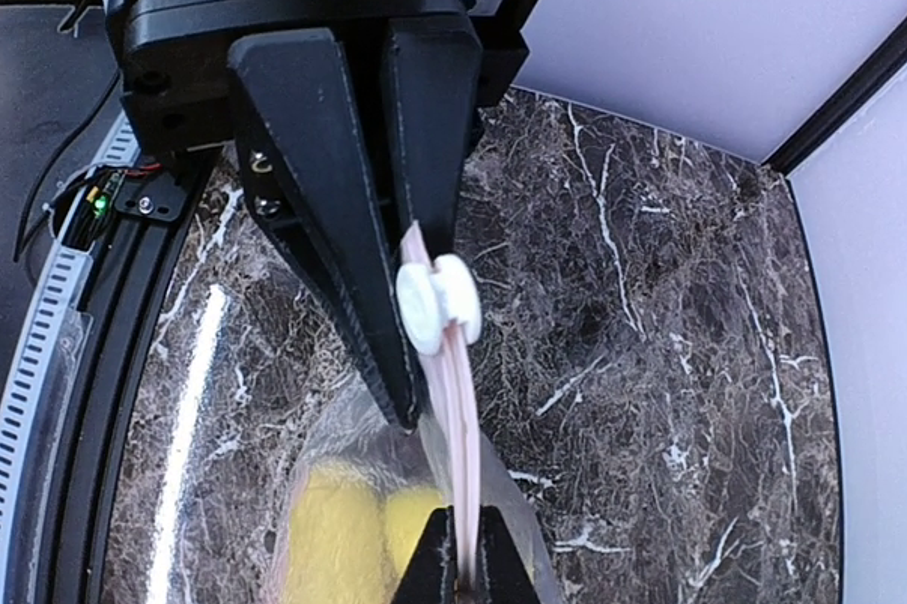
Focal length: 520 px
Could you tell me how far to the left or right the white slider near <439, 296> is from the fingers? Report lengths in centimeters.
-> 0.4 centimeters left
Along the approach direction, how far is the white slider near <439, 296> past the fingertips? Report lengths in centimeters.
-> 1.0 centimeters
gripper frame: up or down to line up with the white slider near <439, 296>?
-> up
